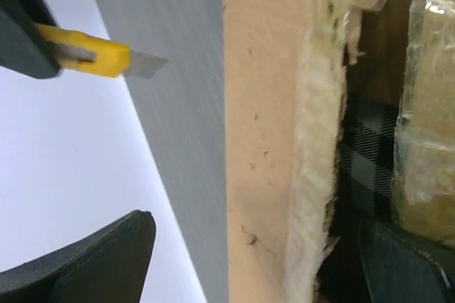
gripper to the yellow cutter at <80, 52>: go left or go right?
left
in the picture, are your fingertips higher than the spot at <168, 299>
yes
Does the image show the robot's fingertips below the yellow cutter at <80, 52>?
yes
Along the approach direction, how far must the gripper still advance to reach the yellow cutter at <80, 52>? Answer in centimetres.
8.6 cm
